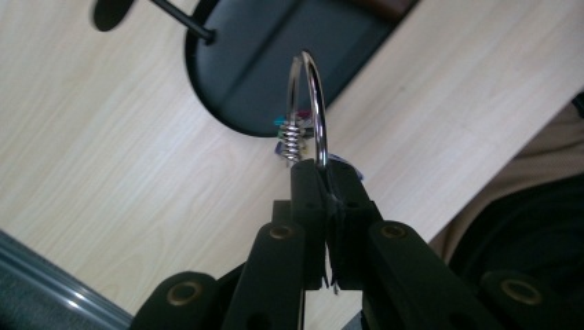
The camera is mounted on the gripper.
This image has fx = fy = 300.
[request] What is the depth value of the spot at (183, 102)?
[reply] Roughly 31.1 cm.
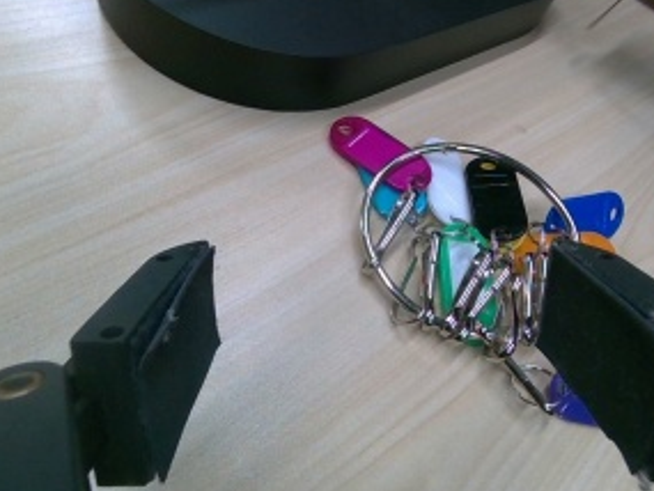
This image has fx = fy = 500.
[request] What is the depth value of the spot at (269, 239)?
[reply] Roughly 17.8 cm.
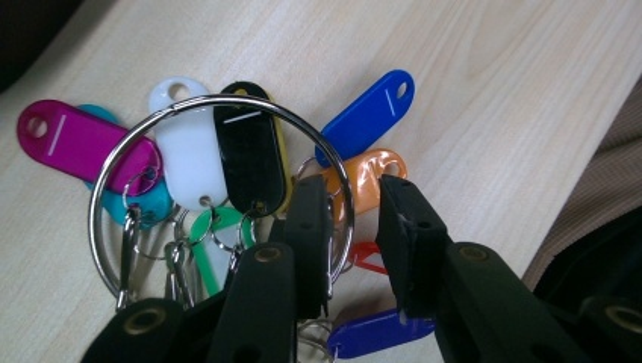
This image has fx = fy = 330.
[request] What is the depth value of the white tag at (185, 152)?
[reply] Roughly 11.3 cm.
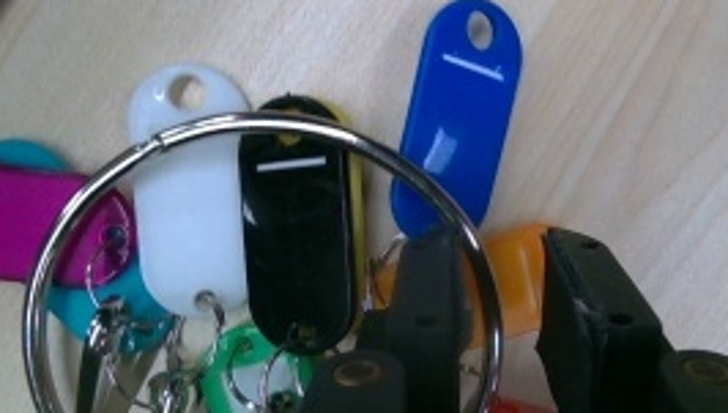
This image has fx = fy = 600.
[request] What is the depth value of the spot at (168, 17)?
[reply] Roughly 12.1 cm.
